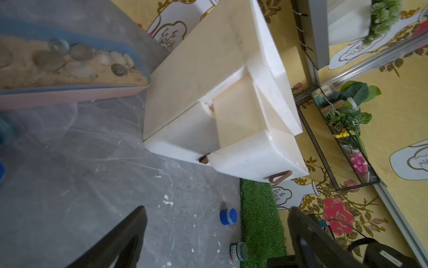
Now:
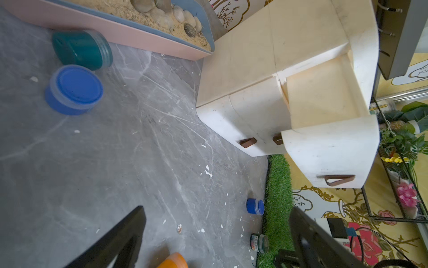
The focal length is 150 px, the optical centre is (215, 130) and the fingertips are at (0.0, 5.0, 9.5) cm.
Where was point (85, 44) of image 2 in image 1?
out of view
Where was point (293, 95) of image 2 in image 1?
[218, 116]
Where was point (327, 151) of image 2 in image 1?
[249, 163]
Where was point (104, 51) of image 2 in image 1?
[2, 126]
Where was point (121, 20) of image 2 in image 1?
[19, 91]
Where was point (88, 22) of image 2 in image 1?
out of view
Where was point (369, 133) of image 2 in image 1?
[265, 145]
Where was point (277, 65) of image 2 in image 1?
[200, 91]
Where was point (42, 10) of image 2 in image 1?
out of view
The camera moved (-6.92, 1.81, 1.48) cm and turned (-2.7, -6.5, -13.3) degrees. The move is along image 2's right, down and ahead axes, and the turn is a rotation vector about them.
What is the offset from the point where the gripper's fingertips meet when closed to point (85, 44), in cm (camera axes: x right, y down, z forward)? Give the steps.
Same point in image 1: out of view, so can't triangulate
Depth by eye ≈ 13.7 cm
Right of the camera ≈ -12.0 cm
Down from the camera ≈ -7.4 cm
From the fingertips = (right, down, depth) − fingertips = (-12.0, -7.4, 13.7) − (0.0, 5.0, 9.5) = (-12.0, -12.4, 4.2) cm
Is that point where the fingertips would close? no
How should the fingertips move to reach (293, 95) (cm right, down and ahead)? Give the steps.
Same point in image 1: (218, 116)
Lens distortion: small
Corrected for the turn = (218, 116) rotated by (2.7, 6.5, 13.3) degrees = (239, 112)
Disparity in x = 239 − 293 = -54 px
Pixels from centre = 239 − 215 = 24 px
Depth = (focal length × move right − pixels from centre × move ahead) / disparity = (150 × (-6.92) − 24 × 1.48) / (-54) = (-1038 − 35.52) / (-54) = -1073.52 / (-54) = 19.9 cm
Right of the camera ≈ 10.3 cm
Down from the camera ≈ -4.3 cm
From the fingertips = (right, down, depth) − fingertips = (10.3, -4.3, 19.9) − (0.0, 5.0, 9.5) = (10.3, -9.3, 10.4) cm
Is that point where the fingertips would close? no
